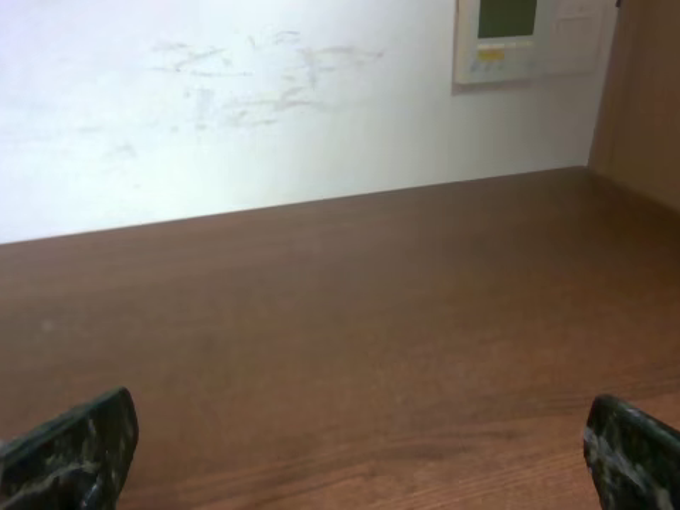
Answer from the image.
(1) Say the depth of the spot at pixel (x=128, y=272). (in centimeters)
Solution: It's roughly 49.9 centimeters from the lens.
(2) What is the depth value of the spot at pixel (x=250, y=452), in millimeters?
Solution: It's roughly 293 millimeters from the lens.
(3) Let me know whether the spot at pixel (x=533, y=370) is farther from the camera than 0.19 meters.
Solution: Yes.
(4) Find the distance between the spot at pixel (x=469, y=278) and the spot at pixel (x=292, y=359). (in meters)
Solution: They're about 0.194 meters apart.
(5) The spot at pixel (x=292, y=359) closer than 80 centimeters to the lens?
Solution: Yes.
